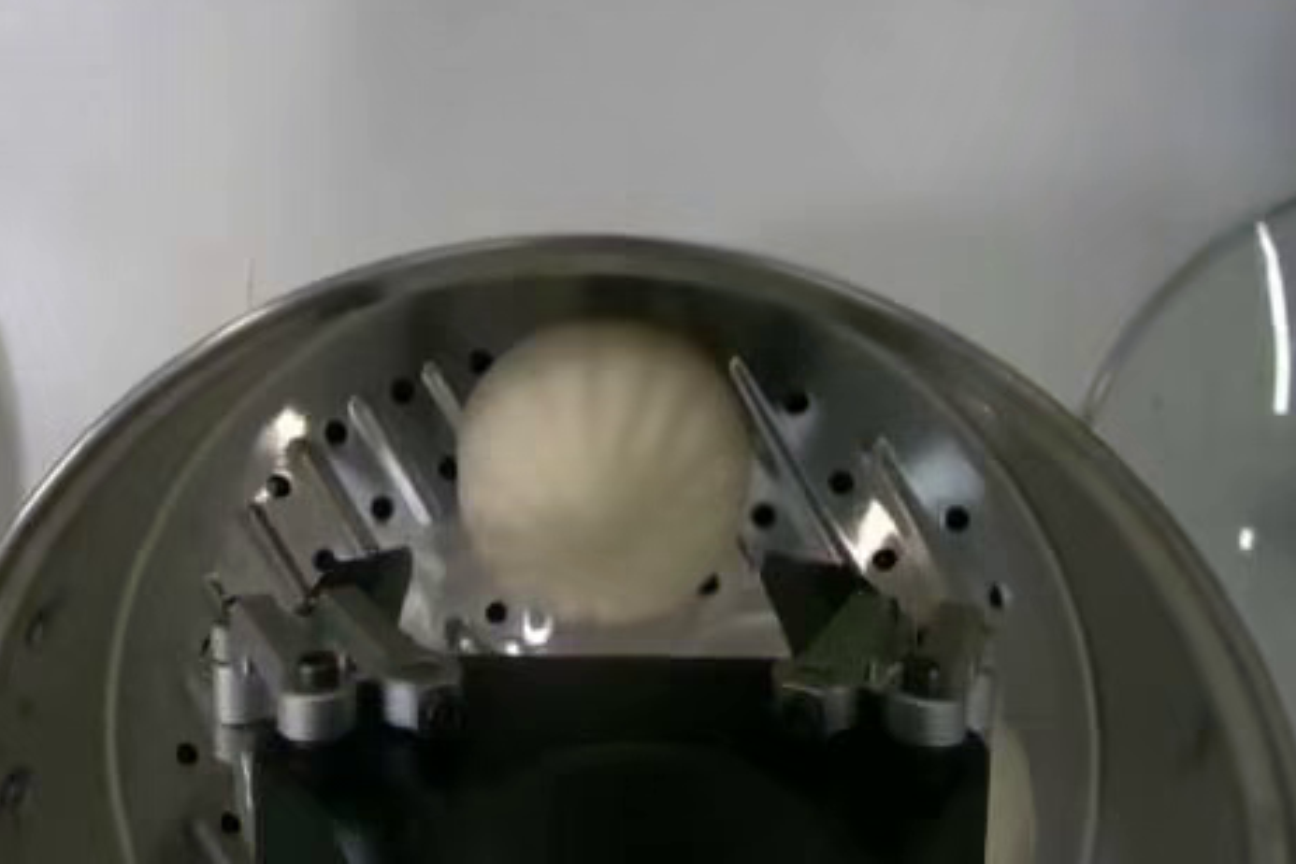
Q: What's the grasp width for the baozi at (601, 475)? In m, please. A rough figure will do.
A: For the baozi at (601, 475), the width is 0.07m.
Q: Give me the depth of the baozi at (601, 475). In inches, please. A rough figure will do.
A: The camera is separated from the baozi at (601, 475) by 8in.
